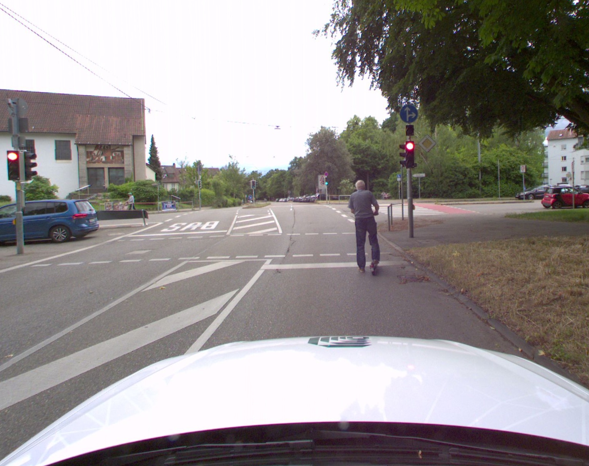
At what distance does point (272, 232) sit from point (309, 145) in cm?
4002

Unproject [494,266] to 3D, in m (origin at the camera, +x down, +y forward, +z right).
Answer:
(0.53, 5.66, 3.16)

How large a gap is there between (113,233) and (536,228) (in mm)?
16970

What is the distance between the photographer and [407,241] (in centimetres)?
1091

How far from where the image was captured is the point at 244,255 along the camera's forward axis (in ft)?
32.4

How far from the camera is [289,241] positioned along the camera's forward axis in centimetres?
1221

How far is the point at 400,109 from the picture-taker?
1143 centimetres

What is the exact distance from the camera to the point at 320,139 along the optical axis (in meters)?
51.0

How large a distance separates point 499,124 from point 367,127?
173 ft

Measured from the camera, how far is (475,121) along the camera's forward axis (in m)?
14.8

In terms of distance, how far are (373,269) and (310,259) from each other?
86.9 inches

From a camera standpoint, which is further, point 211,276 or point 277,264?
point 277,264

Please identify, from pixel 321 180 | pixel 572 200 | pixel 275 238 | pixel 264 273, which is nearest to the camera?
pixel 264 273

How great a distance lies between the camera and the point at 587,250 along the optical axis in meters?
6.36

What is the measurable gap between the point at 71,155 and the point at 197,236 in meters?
37.8

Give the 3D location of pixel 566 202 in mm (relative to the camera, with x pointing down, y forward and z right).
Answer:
(-1911, 22754, 17903)

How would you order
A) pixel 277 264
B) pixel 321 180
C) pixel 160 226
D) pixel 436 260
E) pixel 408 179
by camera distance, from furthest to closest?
pixel 321 180 > pixel 408 179 > pixel 160 226 > pixel 277 264 > pixel 436 260

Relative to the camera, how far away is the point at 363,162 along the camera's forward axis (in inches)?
2363

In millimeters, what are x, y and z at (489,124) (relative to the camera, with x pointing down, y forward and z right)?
(-4922, 16145, 9122)

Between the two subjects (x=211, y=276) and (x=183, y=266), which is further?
(x=183, y=266)

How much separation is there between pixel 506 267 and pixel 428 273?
58.8 inches

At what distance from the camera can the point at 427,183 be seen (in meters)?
41.6
